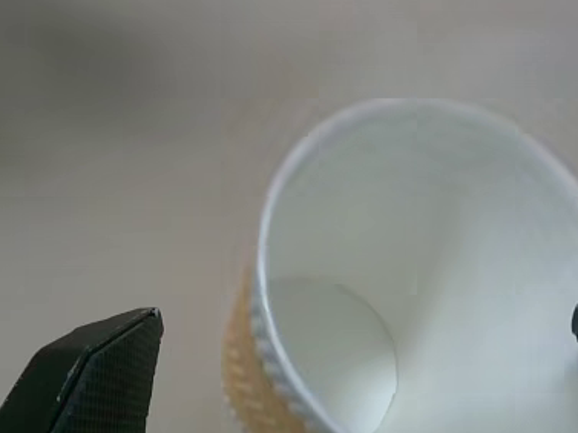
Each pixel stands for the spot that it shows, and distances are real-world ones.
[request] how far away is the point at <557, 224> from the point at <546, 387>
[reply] 3.2 cm
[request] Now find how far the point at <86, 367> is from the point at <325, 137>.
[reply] 7.3 cm
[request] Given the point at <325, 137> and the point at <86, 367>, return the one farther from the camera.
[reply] the point at <325, 137>
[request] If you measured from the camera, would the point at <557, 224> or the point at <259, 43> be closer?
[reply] the point at <557, 224>
